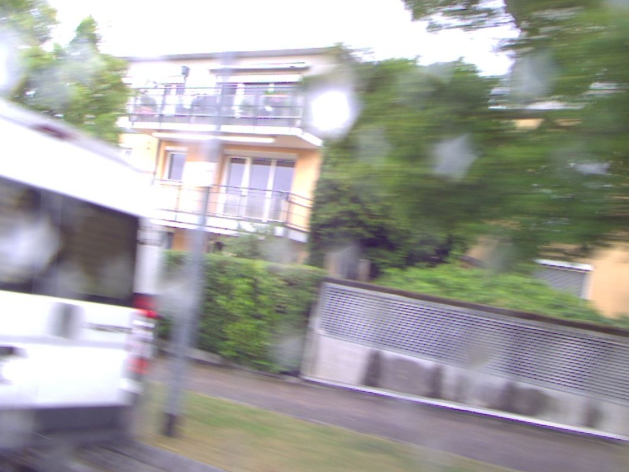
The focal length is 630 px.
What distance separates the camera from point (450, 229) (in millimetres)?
6106

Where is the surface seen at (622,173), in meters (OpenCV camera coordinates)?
(1.86, -0.35, 3.88)

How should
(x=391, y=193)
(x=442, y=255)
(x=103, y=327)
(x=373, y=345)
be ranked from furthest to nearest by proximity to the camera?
(x=442, y=255), (x=373, y=345), (x=391, y=193), (x=103, y=327)

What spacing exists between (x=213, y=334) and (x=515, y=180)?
28.2 ft

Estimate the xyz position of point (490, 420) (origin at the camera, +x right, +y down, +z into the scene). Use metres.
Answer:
(2.68, 2.70, 9.38)

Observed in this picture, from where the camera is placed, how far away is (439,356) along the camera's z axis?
10.0m

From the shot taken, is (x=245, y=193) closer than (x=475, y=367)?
No

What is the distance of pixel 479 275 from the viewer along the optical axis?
11.5 metres

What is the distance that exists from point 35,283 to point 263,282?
754cm

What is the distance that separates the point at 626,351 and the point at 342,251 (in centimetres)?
580

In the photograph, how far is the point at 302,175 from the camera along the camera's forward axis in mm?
20333

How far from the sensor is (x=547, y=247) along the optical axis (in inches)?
181

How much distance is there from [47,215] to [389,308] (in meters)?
7.25

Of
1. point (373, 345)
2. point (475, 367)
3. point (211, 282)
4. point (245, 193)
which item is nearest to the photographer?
point (475, 367)

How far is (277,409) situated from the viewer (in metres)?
8.55

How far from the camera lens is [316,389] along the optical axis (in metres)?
10.9

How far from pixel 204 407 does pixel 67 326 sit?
3.12m

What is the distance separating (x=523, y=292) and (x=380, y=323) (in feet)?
8.50

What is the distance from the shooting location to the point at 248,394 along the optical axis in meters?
9.46

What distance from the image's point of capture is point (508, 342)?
31.2 ft

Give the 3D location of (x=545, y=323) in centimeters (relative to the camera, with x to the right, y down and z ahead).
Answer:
(342, 124, 926)

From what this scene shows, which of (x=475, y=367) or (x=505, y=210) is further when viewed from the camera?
(x=475, y=367)

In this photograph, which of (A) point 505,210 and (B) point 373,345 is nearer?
(A) point 505,210
